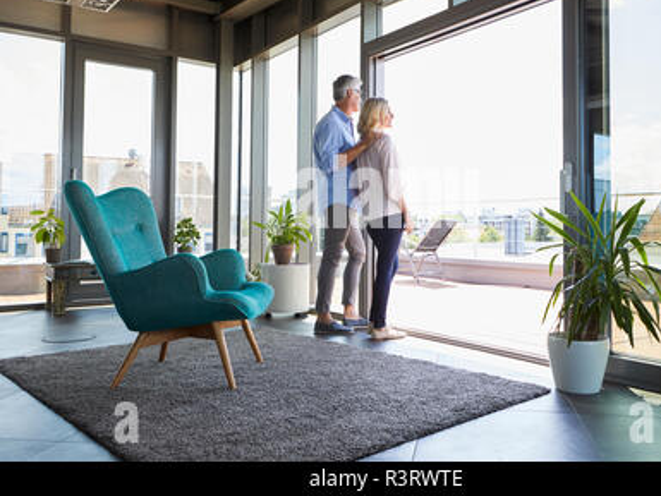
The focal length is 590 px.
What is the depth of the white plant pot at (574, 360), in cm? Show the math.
Endpoints: (548, 352), (609, 352)
Actual span ≈ 25.7 cm
Span in the image = 609 - 548 = 61 px
Distance = focal length * actual span / span in the image = 590 * 25.7 / 61 = 248.6 cm
